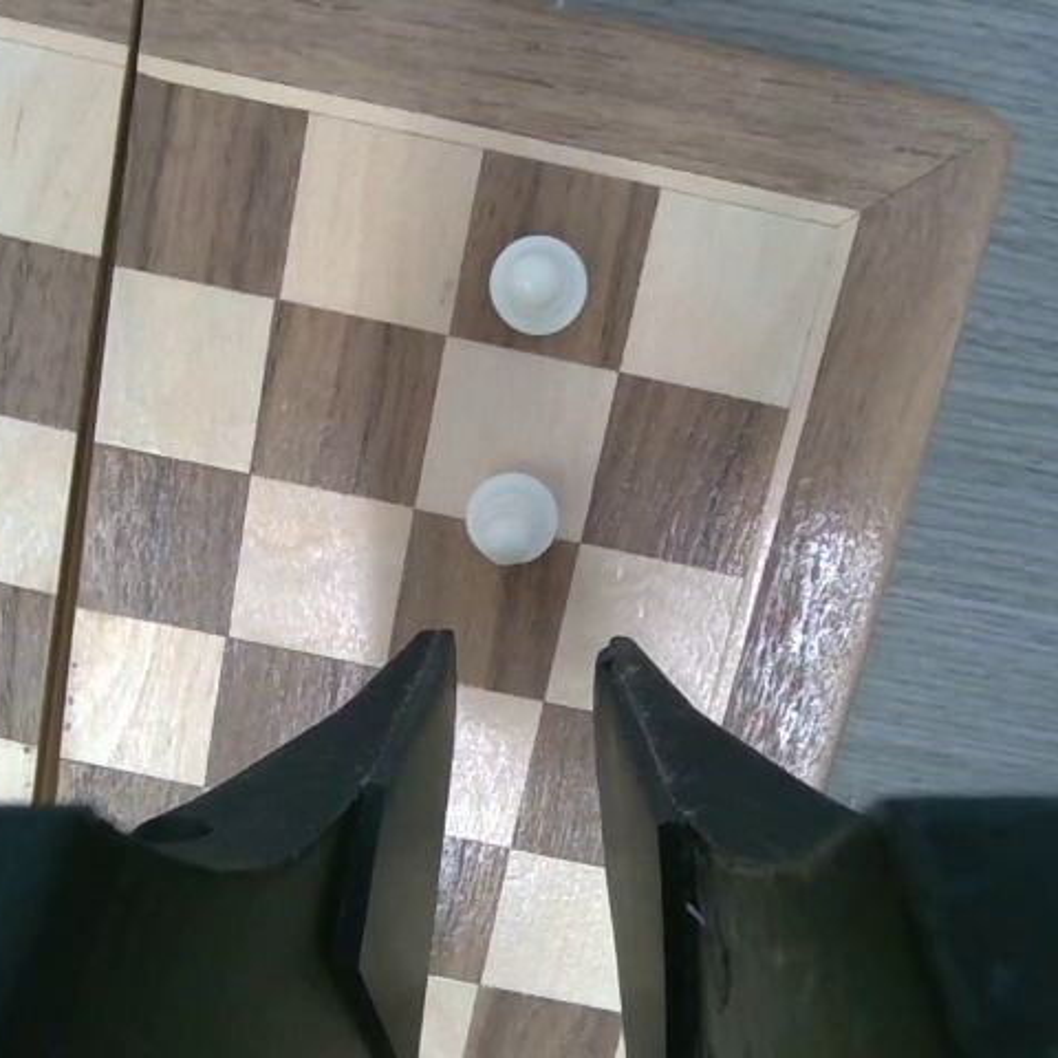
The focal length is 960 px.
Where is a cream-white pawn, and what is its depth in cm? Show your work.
Pixel: (512, 516)
Opposite edges: (502, 475), (524, 563)
Size in the image = √((524 − 502)² + (563 − 475)²) = 91 px
True size ≈ 1.6 cm
Depth = focal length × true size / size in the image = 960 × 1.6 / 91 = 16.9 cm
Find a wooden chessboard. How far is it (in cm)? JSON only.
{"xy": [111, 408], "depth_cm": 16.7}
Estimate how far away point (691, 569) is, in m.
0.170
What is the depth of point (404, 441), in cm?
16.7
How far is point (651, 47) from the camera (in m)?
0.153
